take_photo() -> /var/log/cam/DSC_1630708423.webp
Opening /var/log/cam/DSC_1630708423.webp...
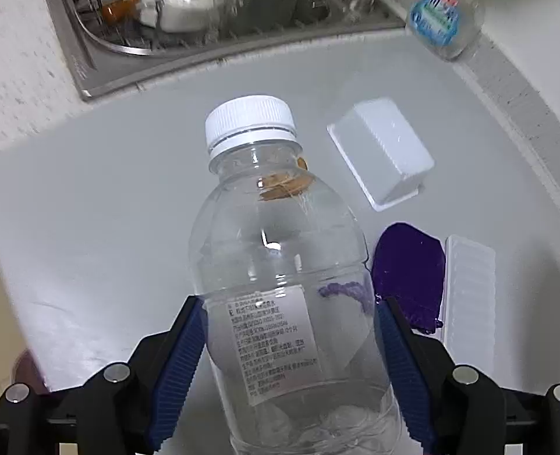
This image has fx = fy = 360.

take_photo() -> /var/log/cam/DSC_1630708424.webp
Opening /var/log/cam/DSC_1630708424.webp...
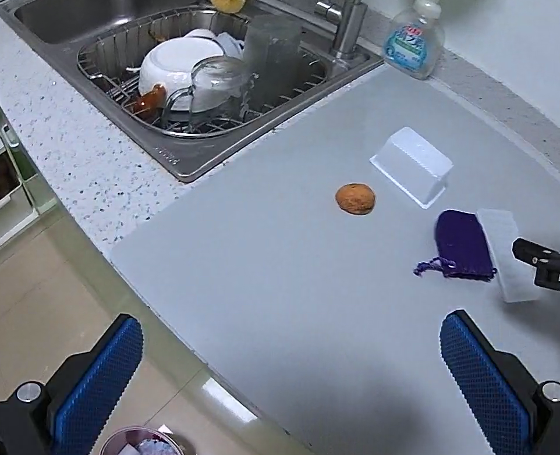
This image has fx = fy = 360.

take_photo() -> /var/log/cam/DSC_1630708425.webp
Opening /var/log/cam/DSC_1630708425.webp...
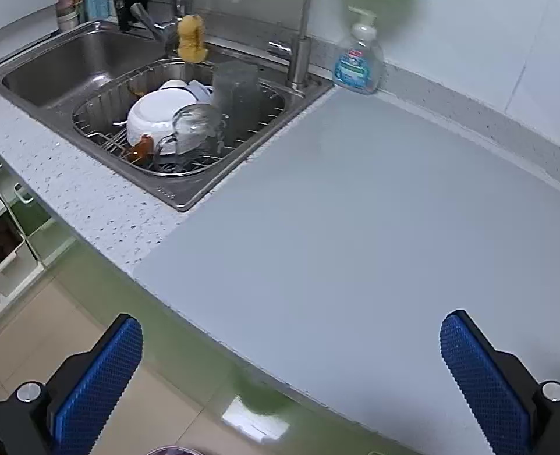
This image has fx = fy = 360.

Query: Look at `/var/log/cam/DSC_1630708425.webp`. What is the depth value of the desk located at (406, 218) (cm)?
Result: 41.7
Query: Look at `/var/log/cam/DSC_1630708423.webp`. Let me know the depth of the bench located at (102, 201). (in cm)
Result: 20.2
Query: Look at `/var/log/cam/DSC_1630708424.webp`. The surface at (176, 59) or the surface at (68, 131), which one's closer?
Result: surface at (68, 131)
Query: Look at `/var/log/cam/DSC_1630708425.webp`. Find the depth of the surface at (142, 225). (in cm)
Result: 37.5
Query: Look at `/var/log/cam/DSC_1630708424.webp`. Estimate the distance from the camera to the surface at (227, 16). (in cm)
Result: 52.1
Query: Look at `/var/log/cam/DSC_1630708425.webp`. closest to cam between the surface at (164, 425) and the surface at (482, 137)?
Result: surface at (482, 137)
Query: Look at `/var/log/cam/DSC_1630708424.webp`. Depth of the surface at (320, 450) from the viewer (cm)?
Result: 20.0
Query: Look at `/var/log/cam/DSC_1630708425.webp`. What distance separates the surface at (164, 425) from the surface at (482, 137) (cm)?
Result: 111.7
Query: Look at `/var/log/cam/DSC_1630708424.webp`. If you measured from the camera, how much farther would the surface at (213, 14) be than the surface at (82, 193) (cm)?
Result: 25.8
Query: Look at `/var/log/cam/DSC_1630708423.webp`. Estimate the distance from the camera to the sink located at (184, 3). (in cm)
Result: 31.0
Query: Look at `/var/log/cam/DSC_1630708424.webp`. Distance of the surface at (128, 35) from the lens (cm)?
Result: 49.1
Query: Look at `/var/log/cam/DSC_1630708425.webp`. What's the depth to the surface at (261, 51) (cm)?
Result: 70.1
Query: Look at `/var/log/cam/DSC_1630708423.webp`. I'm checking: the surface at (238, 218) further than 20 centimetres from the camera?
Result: no
